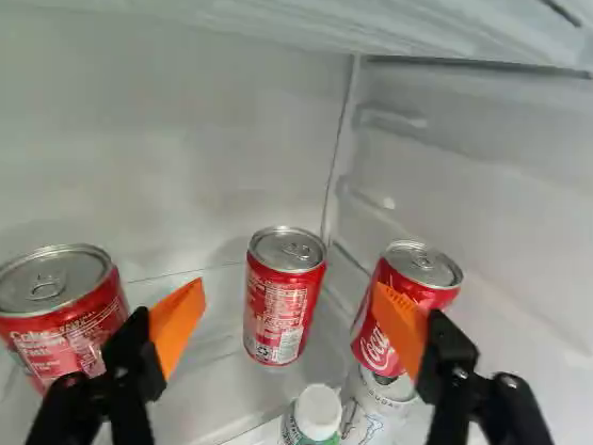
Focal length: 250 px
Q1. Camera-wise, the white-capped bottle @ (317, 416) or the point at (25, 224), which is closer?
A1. the white-capped bottle @ (317, 416)

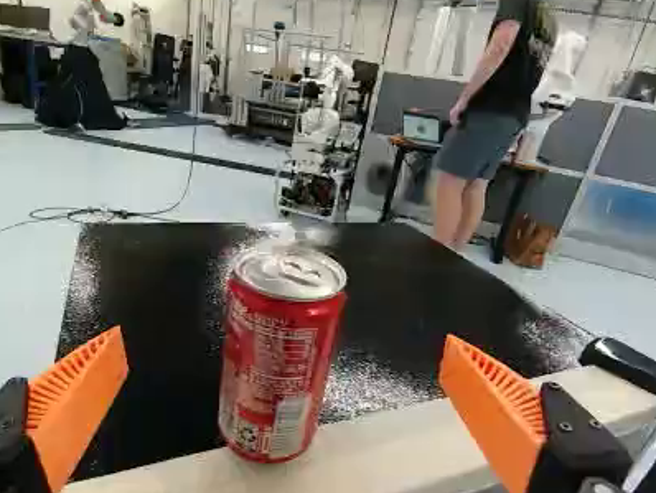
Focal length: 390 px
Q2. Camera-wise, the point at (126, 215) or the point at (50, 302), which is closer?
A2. the point at (50, 302)

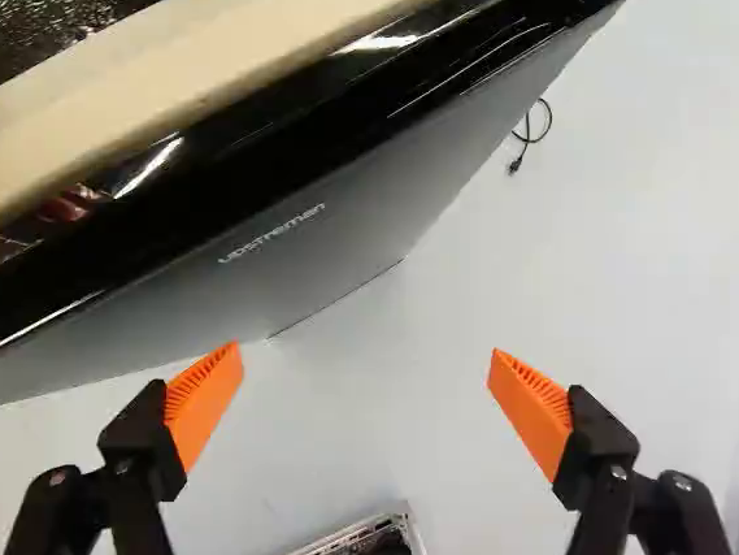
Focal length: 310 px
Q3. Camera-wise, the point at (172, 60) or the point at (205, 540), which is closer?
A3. the point at (172, 60)

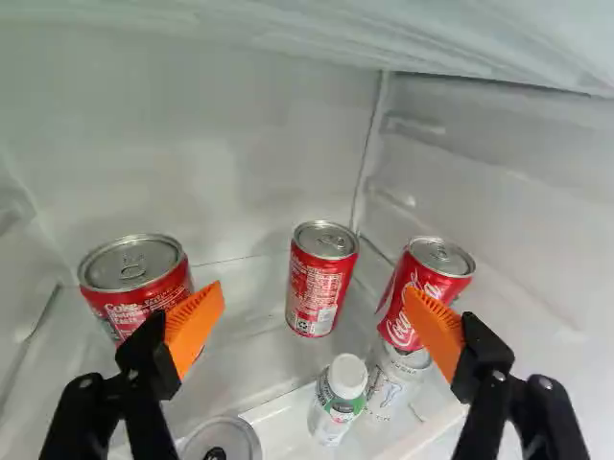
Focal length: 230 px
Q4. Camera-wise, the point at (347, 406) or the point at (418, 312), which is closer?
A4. the point at (418, 312)

